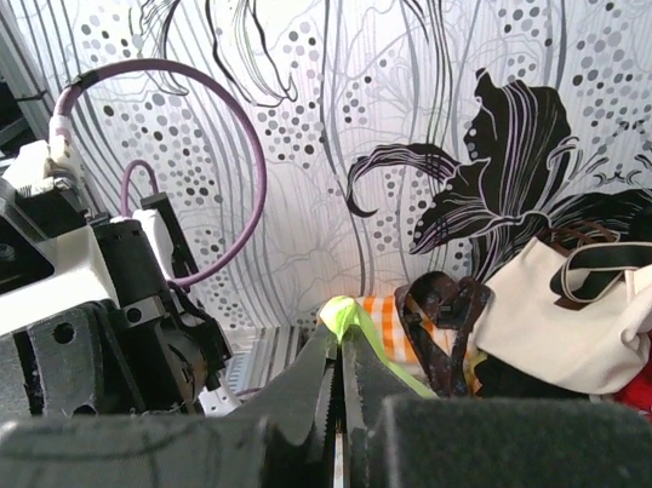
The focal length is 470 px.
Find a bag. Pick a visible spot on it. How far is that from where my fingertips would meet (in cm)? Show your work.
Where the fingertips would meet: pixel (337, 331), depth ≈ 14.9 cm
Bag: pixel (590, 350), depth ≈ 62.8 cm
Forward = object depth − fingertip depth = 62.8 − 14.9 = 47.9 cm
Right of the fingertips ≈ 34.0 cm
Down from the fingertips ≈ 8.6 cm
Distance = √(forward² + right² + down²) = √(47.9² + 34.0² + 8.6²) = 59.4 cm
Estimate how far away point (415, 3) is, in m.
0.599
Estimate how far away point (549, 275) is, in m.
0.763
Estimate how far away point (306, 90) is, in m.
0.675
